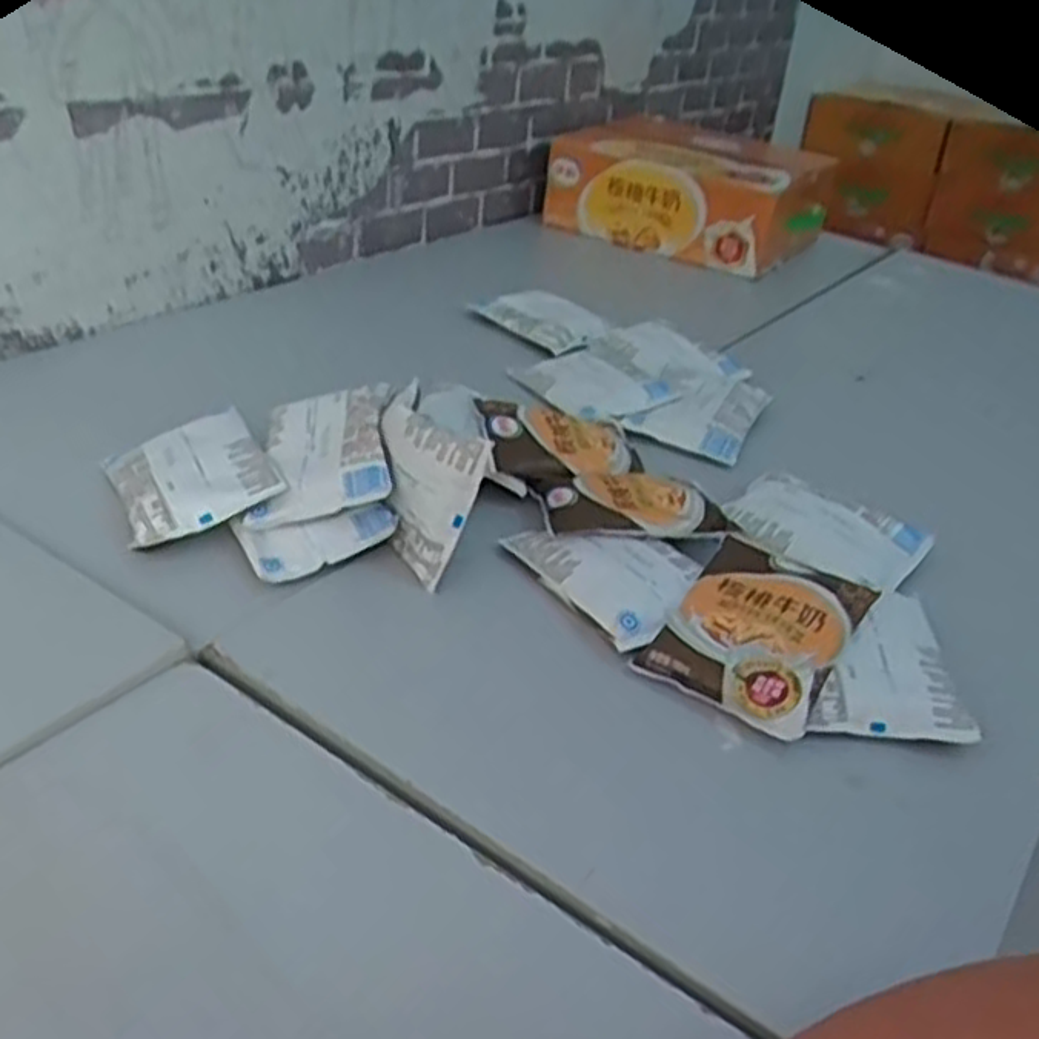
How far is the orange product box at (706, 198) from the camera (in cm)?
129.2
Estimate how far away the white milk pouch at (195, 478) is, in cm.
64.5
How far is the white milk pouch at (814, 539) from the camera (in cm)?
67.9
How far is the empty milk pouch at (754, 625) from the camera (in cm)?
56.8
